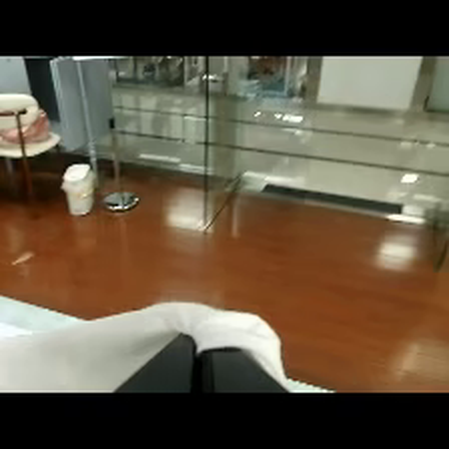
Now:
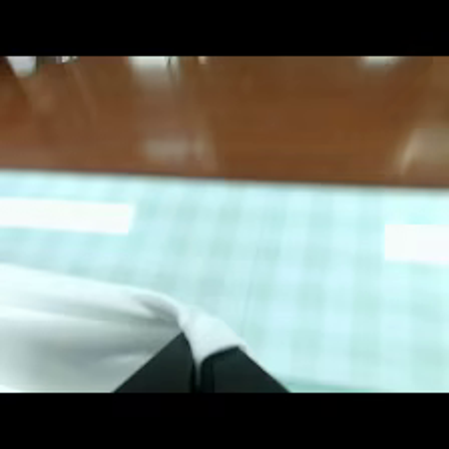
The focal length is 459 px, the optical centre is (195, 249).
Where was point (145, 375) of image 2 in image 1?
on the gripper
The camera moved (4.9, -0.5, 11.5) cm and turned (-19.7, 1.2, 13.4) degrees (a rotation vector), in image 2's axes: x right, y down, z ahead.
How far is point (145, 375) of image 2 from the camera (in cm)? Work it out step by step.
In image 1: it moves with the camera, so can't triangulate
Estimated depth ≈ 14.0 cm
